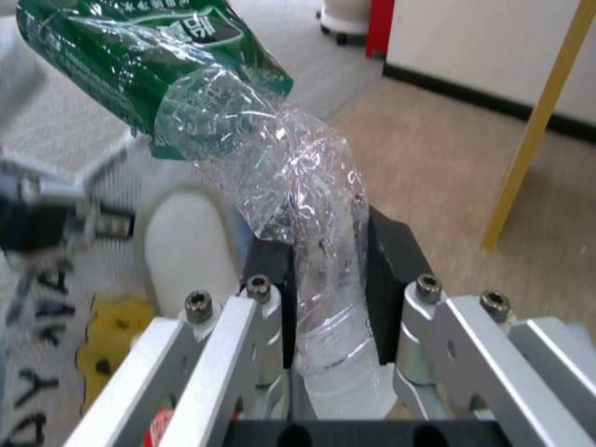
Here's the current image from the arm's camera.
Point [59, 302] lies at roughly 21.2 cm from the camera.
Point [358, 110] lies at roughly 111.9 cm from the camera.
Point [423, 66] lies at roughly 121.3 cm from the camera.
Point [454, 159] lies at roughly 91.7 cm from the camera.
